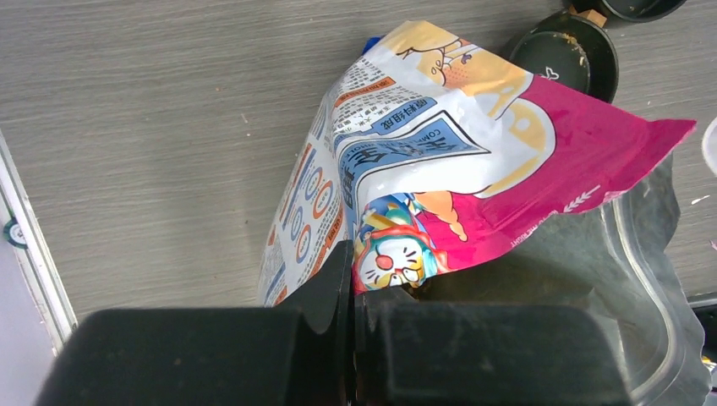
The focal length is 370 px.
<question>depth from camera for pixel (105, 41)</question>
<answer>Depth: 361 millimetres.</answer>
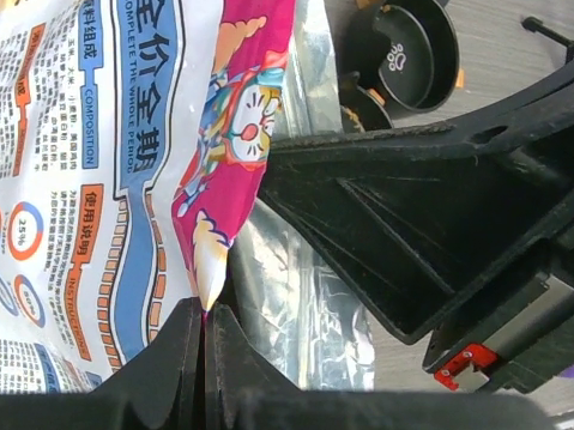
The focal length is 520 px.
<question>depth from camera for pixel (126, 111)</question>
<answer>Depth: 176 millimetres.</answer>
